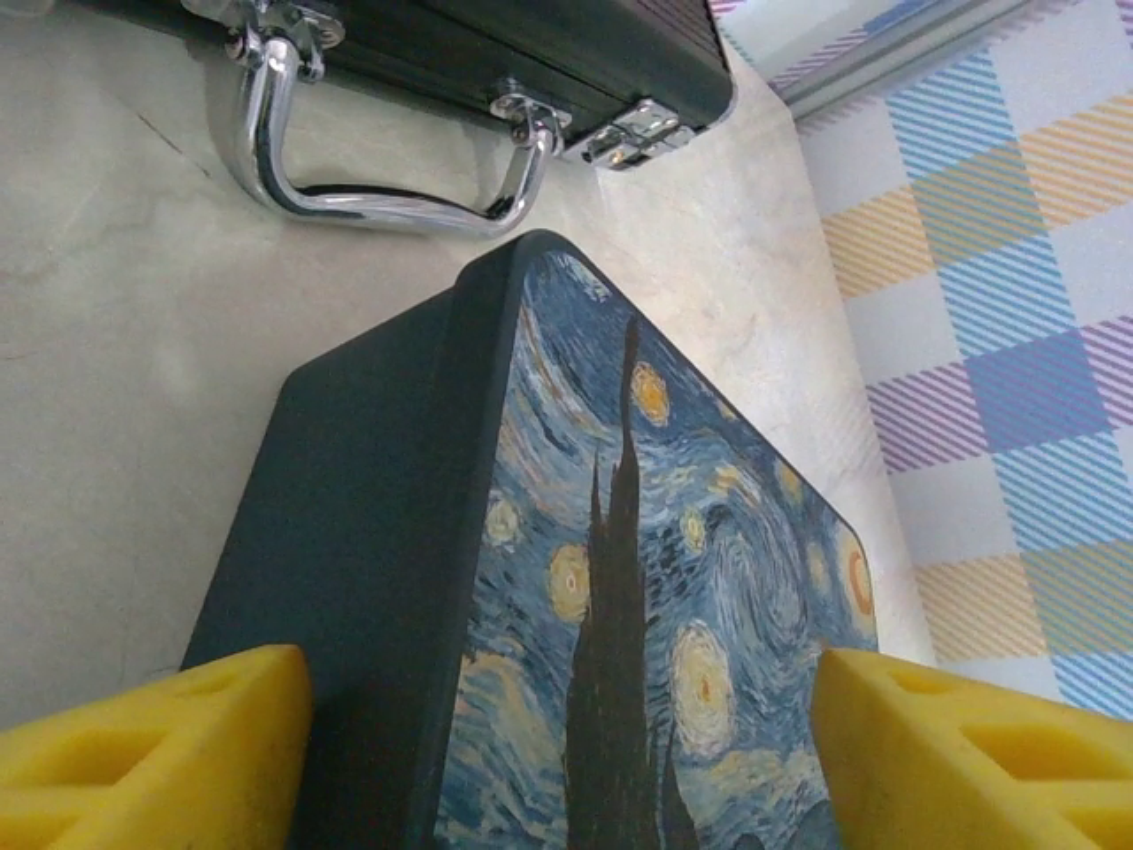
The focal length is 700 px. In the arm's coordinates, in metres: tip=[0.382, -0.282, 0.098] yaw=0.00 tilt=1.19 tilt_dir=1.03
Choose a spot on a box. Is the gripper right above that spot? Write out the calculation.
Box: pixel (673, 585)
Spot straight below the gripper: (554, 691)
Gap right in the picture ≈ 0.033 m
Gap up in the picture ≈ 0.020 m
Picture right, in the arm's axes = (cos(yaw), sin(yaw)) = (cos(0.00), sin(0.00)) = (1.000, 0.000)
Picture up, in the arm's axes = (-sin(yaw), cos(yaw)) = (0.000, 1.000)
Move = gap right * picture right + gap up * picture up = 0.033 * (1.000, 0.000) + 0.020 * (0.000, 1.000) = (0.033, 0.020) m
Goal = tip + move = (0.382, -0.282) + (0.033, 0.020) = (0.415, -0.262) m
Length of the move = sqrt(0.033^2 + 0.020^2) = 0.039 m
Lined up (within 0.02 m)? 0.039 >= 0.02, so no
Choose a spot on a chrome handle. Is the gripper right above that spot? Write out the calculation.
Chrome handle: pixel (351, 193)
Spot straight below the gripper: (554, 691)
Gap right in the picture ≈ -0.007 m
Gap up in the picture ≈ 0.123 m
Picture right, in the arm's axes = (cos(yaw), sin(yaw)) = (cos(0.00), sin(0.00)) = (1.000, 0.000)
Picture up, in the arm's axes = (-sin(yaw), cos(yaw)) = (0.000, 1.000)
Move = gap right * picture right + gap up * picture up = -0.007 * (1.000, 0.000) + 0.123 * (0.000, 1.000) = (-0.007, 0.123) m
Goal = tip + move = (0.382, -0.282) + (-0.007, 0.123) = (0.375, -0.159) m
Length of the move = sqrt((-0.007)^2 + 0.123^2) = 0.123 m
Lined up (within 0.02 m)? 0.123 >= 0.02, so no
